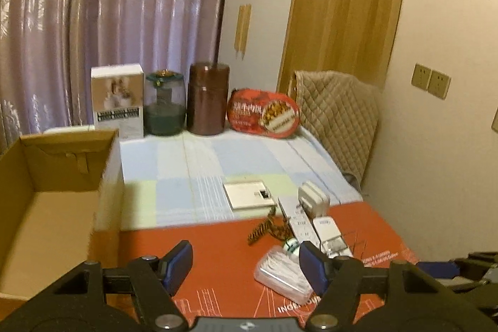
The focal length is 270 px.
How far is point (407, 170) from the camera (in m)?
0.916
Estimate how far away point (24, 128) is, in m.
1.235
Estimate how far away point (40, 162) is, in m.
0.388
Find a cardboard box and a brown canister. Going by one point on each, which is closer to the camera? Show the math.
Cardboard box: at (116, 87), depth ≈ 54.7 cm
Brown canister: at (207, 98), depth ≈ 66.8 cm
Compare the depths: 54.7 < 66.8
Closer to the camera: cardboard box
